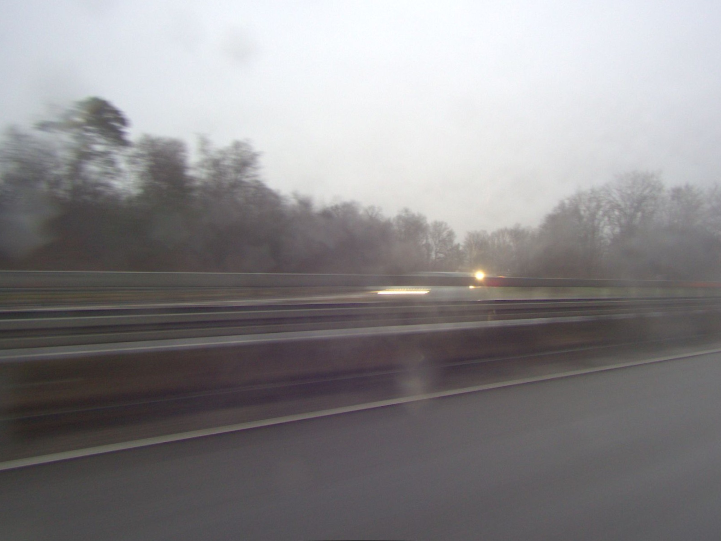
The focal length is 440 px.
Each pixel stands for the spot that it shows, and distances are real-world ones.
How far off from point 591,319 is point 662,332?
170cm

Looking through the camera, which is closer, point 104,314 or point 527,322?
point 104,314

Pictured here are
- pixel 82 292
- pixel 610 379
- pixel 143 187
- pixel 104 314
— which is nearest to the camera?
pixel 82 292

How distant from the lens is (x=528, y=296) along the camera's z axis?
10.4 meters

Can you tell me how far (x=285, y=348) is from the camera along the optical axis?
6.83 metres

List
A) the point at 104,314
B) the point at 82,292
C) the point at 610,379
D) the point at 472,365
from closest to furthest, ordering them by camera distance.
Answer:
the point at 82,292 < the point at 104,314 < the point at 610,379 < the point at 472,365

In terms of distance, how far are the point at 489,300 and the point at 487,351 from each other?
233cm

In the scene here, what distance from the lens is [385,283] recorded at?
7.55m

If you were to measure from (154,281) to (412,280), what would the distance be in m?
4.18

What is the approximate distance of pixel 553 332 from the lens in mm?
9407

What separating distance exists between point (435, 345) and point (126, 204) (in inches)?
1285

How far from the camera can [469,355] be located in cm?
737

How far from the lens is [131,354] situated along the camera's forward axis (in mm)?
6254

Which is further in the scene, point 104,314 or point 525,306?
point 525,306

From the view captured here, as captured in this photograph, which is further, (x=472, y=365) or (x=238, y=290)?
(x=472, y=365)

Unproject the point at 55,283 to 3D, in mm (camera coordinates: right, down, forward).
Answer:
(-3548, 143, 5168)

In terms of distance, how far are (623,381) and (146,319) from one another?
6.56m

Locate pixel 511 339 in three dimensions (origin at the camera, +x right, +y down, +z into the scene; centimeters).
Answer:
(280, 122, 822)

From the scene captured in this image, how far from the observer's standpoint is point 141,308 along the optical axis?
19.9ft

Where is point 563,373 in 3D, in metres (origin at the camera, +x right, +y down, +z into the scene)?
(3.10, 1.51, 6.73)

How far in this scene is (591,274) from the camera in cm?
1083

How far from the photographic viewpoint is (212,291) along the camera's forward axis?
612 centimetres

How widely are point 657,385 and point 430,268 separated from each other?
3771mm
